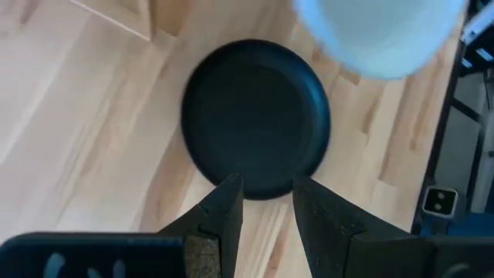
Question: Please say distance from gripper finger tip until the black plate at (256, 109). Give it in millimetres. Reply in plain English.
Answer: Around 225 mm, I'd say.

